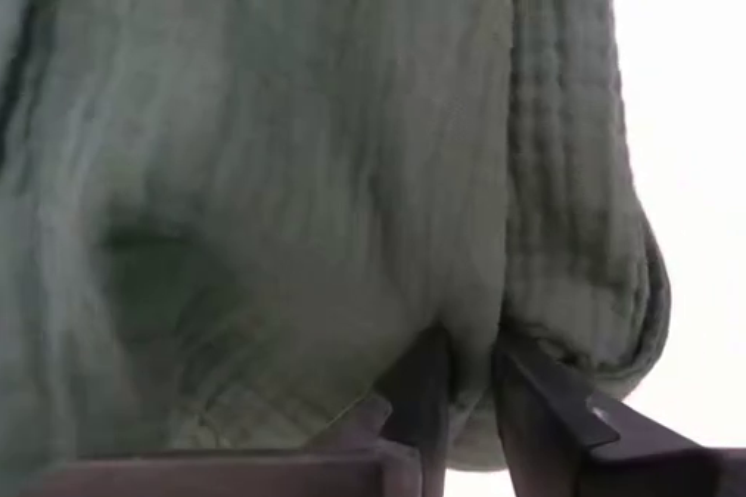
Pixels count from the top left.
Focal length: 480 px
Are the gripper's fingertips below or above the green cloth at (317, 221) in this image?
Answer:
below
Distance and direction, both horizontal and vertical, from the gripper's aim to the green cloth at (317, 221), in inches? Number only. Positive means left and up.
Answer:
[1.3, 1.1]
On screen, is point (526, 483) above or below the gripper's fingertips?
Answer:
below
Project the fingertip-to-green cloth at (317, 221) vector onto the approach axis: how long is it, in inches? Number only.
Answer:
0.3
